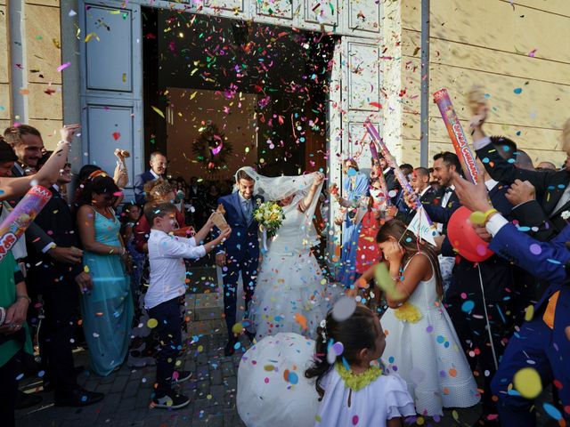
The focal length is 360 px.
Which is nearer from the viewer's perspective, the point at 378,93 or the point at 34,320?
the point at 34,320

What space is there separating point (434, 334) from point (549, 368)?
2.86 feet

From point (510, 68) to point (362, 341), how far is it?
7.84 m

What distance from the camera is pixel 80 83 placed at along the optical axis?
539 centimetres

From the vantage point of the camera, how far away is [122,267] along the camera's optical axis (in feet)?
12.6

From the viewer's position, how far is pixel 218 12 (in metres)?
5.80

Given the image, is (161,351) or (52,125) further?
(52,125)

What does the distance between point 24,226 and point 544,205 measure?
10.9ft

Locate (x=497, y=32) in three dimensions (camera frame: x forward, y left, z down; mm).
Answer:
(7250, -4261, -3636)

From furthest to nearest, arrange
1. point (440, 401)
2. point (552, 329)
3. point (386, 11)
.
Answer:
1. point (386, 11)
2. point (440, 401)
3. point (552, 329)

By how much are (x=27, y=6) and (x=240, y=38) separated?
390 cm

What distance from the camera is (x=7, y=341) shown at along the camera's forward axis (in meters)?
2.03

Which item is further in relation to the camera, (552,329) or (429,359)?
(429,359)

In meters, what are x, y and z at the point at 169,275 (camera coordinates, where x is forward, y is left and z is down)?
(3.13, 1.00, 0.54)

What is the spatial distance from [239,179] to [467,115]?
5135 mm

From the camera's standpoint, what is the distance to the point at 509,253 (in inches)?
67.7

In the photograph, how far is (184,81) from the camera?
11.4 meters

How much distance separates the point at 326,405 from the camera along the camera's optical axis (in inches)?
74.0

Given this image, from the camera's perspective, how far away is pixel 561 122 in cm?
789

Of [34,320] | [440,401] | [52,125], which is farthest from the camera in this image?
[52,125]

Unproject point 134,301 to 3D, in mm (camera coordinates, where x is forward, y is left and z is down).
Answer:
(4508, 1883, 1094)

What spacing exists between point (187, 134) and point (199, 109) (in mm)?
1202

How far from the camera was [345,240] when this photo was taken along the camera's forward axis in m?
6.44
